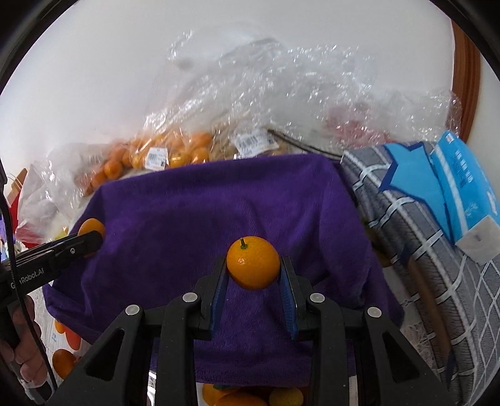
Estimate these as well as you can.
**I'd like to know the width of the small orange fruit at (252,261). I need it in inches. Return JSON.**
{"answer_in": 1.2}

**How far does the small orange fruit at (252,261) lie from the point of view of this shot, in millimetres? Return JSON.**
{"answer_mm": 102}

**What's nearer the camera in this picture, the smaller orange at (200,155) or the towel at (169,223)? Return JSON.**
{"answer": "towel"}

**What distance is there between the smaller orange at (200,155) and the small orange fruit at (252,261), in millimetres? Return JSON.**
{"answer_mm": 203}

